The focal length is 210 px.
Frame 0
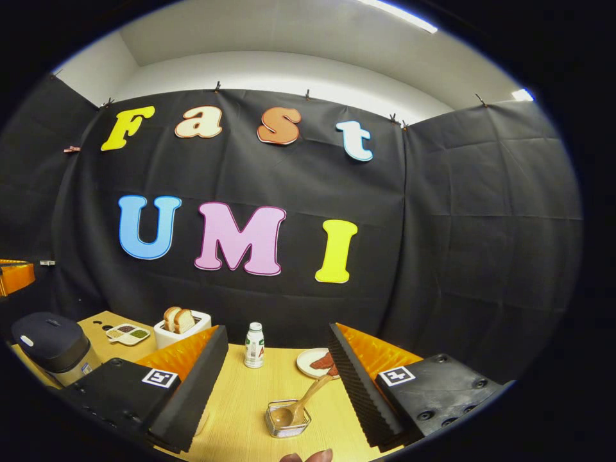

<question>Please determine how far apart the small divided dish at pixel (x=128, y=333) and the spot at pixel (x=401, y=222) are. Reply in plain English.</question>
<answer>About 1.384 m, straight-line.</answer>
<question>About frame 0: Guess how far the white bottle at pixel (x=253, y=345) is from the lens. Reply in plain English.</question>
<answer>Approximately 0.516 m.</answer>
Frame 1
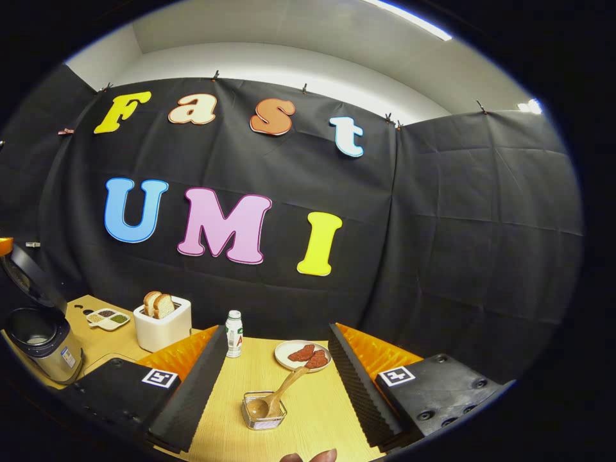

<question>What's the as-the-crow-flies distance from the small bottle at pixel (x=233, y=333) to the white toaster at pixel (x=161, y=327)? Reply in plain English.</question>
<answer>I'd say 0.219 m.</answer>
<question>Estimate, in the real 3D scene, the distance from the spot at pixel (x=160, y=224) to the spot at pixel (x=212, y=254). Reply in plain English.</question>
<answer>approx 0.266 m</answer>
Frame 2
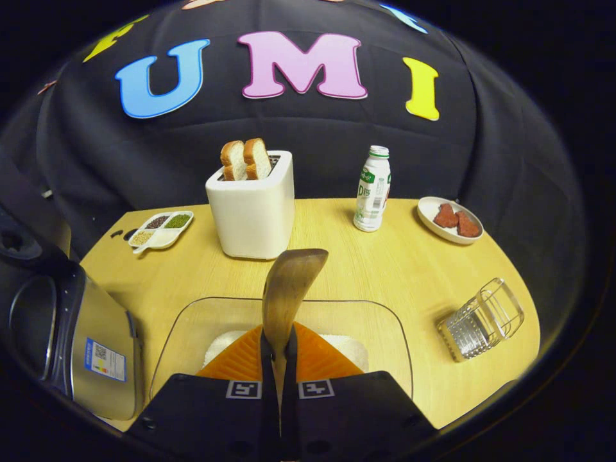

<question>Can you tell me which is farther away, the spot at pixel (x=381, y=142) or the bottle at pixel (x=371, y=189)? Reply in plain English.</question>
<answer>The spot at pixel (x=381, y=142) lies farther out.</answer>
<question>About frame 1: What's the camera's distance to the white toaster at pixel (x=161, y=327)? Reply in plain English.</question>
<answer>I'd say 0.400 m.</answer>
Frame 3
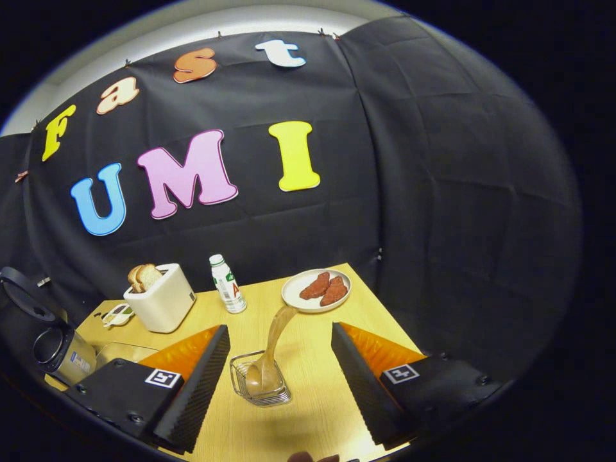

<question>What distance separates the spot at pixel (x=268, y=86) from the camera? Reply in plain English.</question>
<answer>0.641 m.</answer>
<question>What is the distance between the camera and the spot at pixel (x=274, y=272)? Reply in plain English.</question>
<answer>Roughly 0.823 m.</answer>
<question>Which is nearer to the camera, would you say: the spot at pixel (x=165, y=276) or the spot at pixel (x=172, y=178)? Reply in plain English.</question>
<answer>The closer one is the spot at pixel (x=165, y=276).</answer>
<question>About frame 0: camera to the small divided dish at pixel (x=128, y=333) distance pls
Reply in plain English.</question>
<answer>I'd estimate 0.457 m.</answer>
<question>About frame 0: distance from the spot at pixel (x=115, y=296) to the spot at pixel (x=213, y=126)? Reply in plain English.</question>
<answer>Estimated: 1.020 m.</answer>
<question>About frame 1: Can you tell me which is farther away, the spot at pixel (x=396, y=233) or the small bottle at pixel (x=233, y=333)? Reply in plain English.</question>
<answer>I think the spot at pixel (x=396, y=233).</answer>
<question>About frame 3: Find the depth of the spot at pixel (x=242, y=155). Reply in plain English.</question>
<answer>The spot at pixel (x=242, y=155) sits about 0.685 m away.</answer>
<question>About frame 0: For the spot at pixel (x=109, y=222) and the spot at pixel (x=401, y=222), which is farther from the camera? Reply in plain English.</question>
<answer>Probably the spot at pixel (x=401, y=222).</answer>
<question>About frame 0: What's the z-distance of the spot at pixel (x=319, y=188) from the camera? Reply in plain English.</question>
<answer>It's roughly 0.916 m from the lens.</answer>
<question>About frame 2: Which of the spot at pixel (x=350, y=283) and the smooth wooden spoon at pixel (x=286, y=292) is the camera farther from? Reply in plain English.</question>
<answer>The spot at pixel (x=350, y=283) is further.</answer>
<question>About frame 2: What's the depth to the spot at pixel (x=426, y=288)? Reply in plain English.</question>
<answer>Roughly 0.305 m.</answer>
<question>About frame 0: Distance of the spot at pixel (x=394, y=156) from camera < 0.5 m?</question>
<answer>No</answer>
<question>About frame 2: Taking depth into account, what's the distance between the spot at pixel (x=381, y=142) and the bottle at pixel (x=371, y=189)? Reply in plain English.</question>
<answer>Just about 0.334 m.</answer>
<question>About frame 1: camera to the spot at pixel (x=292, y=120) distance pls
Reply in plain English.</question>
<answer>Looks like 0.909 m.</answer>
